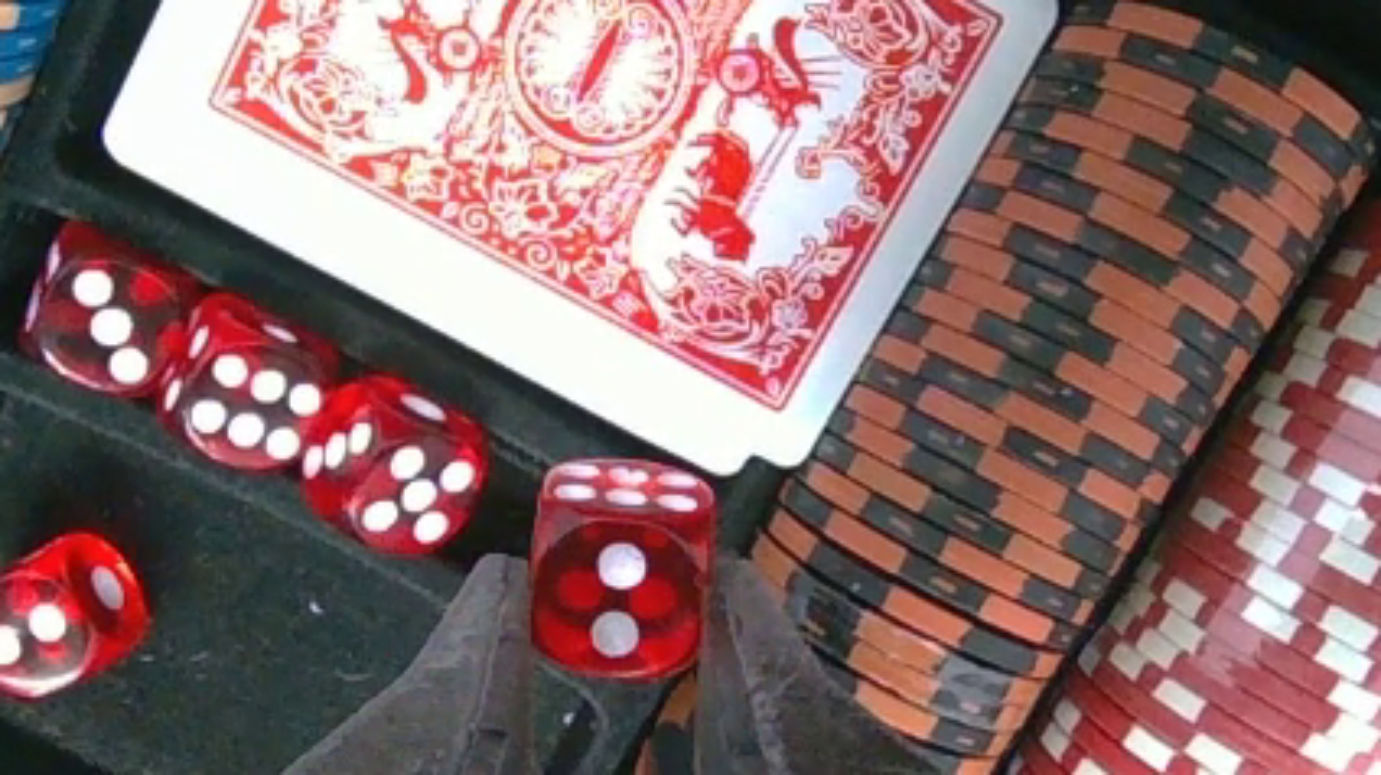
How much is the width of the red die at (620,545)? A rough figure will do.
In reality, the red die at (620,545) is 17 mm wide.
Need depth of the dice at (53,617) from the camera. A rough figure will do.
In camera coordinates, the dice at (53,617) has a depth of 184 mm.
Find the distance between the red die at (620,545) and the camera. A rough figure will do.
The red die at (620,545) appears at a camera distance of 136 mm.
